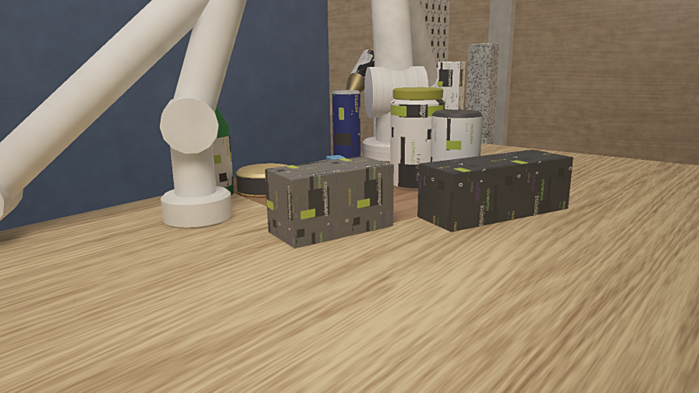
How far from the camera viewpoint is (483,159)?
63.6 cm

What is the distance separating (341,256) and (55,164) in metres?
0.706

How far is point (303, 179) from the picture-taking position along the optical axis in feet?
1.705

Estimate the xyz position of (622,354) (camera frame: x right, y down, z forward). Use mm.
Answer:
(181, 105, 338)

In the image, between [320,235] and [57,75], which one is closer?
[320,235]

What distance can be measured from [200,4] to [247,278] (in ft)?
1.016

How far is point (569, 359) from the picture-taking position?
1.093 ft

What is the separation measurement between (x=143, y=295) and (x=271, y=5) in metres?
1.005

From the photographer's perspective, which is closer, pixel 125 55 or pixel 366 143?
pixel 125 55

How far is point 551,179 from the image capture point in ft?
2.083

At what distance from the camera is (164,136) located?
0.570m

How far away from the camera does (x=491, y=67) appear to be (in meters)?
2.285

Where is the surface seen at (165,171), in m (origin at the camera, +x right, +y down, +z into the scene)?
(-0.405, -0.054, 1.124)

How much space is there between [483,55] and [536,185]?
1818 mm

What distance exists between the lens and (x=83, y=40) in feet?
3.128

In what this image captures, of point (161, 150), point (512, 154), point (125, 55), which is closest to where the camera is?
point (125, 55)

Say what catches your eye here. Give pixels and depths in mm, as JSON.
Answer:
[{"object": "box", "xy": [492, 188], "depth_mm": 593}, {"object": "jar", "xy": [412, 132], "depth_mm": 730}, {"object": "can", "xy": [346, 123], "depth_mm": 944}]

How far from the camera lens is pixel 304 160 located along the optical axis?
1.443m
